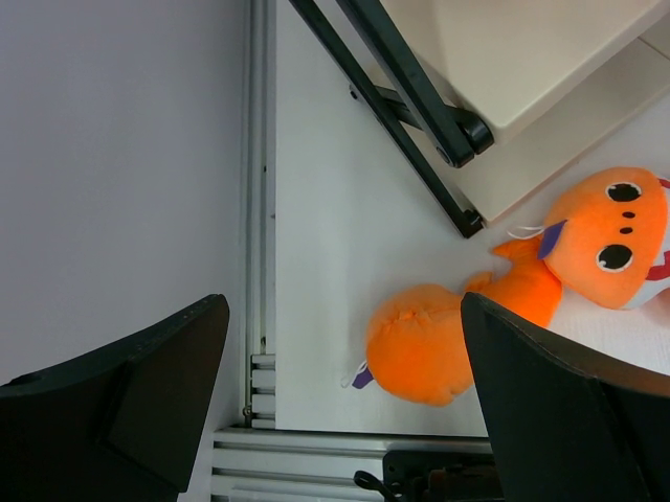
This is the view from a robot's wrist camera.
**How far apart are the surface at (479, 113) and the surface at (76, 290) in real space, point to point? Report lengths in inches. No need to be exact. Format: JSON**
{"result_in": 14}

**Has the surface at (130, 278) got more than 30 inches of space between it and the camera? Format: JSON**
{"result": false}

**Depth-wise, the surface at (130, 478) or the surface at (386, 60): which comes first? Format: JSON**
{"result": "surface at (130, 478)"}

